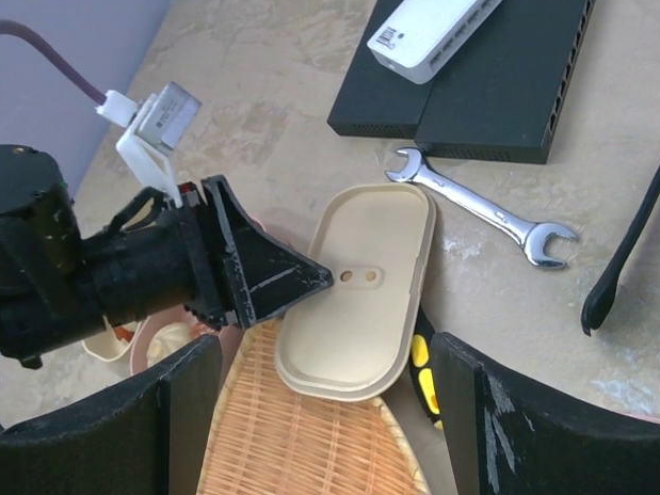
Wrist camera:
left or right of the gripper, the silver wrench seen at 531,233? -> right
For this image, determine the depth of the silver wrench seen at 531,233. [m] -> 0.321
